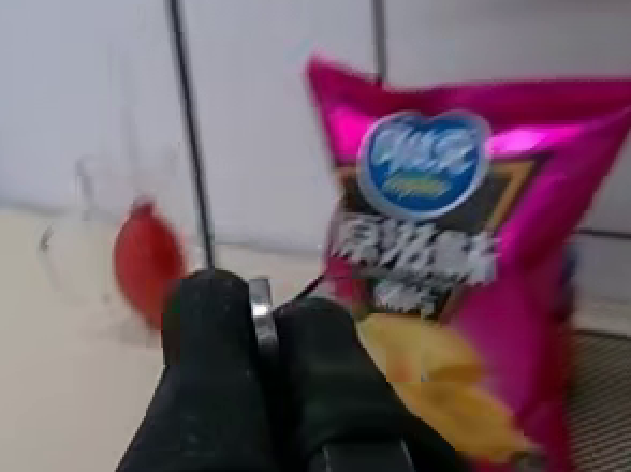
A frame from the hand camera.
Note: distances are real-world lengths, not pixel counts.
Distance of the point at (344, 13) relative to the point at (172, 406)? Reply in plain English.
The vector from the point at (172, 406) to the point at (344, 13) has a length of 21.1 inches.

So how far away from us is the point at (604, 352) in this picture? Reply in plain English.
The range from the camera to the point at (604, 352) is 19.6 inches.

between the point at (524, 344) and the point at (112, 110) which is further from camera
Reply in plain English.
Comparing how far the point at (524, 344) and the point at (112, 110) are from the camera, the farther is the point at (112, 110).

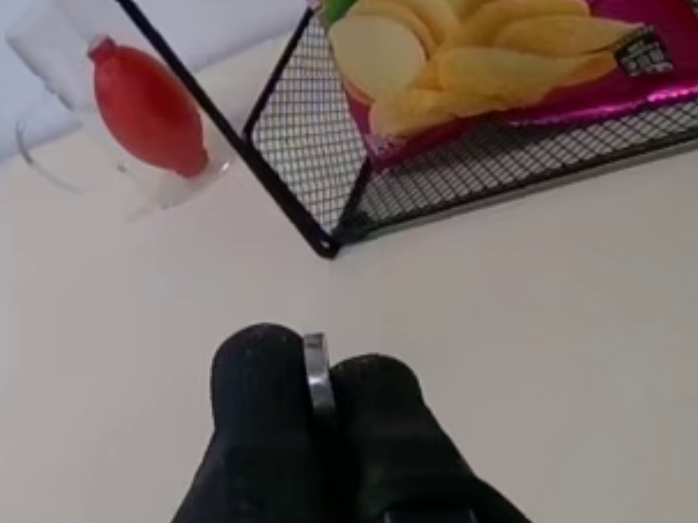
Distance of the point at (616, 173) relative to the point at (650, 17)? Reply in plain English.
The vector from the point at (650, 17) to the point at (616, 173) has a length of 2.0 inches.

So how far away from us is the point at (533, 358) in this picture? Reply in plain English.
The range from the camera to the point at (533, 358) is 11.0 inches.

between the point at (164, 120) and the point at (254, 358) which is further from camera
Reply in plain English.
Comparing how far the point at (164, 120) and the point at (254, 358) are from the camera, the farther is the point at (164, 120).

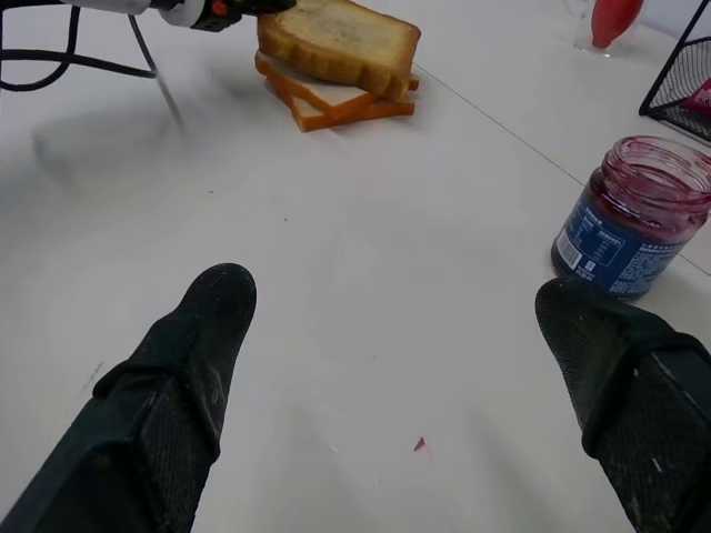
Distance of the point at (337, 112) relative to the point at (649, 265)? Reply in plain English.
The vector from the point at (649, 265) to the point at (337, 112) has a length of 9.6 inches.

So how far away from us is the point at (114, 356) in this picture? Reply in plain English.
The range from the camera to the point at (114, 356) is 8.2 inches.

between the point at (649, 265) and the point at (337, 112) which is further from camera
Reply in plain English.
Comparing how far the point at (649, 265) and the point at (337, 112) are from the camera, the farther is the point at (337, 112).

